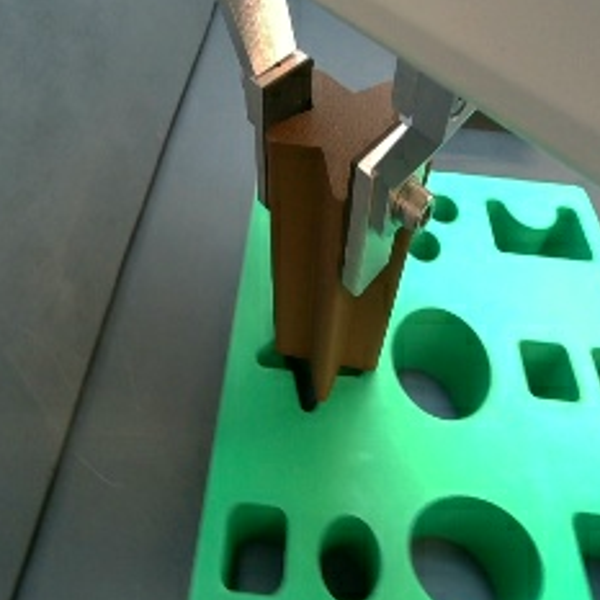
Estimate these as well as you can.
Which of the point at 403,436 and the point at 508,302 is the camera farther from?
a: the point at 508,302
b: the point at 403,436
a
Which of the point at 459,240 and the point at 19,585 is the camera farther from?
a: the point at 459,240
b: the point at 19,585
a
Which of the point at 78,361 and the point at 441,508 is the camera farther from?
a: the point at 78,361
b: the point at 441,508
a
